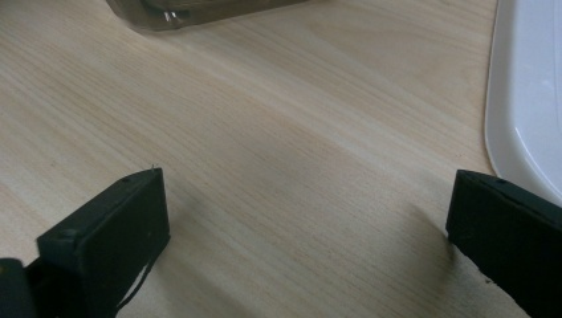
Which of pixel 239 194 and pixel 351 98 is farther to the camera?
pixel 351 98

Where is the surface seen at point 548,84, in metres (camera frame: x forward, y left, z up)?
(0.113, -0.106, 0.029)

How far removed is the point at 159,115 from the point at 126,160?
22mm

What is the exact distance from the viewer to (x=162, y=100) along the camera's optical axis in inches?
4.77

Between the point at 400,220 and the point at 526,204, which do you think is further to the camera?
the point at 400,220

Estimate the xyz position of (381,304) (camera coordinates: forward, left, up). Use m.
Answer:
(0.089, -0.031, -0.045)

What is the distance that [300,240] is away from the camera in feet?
0.317

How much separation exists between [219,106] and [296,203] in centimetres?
5.2

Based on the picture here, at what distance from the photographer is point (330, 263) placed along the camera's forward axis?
0.094 m

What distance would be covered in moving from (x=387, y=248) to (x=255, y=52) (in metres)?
0.101

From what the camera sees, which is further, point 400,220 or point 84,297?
point 400,220

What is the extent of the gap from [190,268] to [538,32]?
0.568ft

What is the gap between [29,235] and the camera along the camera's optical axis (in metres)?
0.095

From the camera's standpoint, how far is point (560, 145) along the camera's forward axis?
0.328ft

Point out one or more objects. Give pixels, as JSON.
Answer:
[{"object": "bin", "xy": [199, 11]}]

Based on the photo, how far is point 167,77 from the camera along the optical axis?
127mm

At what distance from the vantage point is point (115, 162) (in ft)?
0.354

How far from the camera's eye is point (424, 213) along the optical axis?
0.334 ft
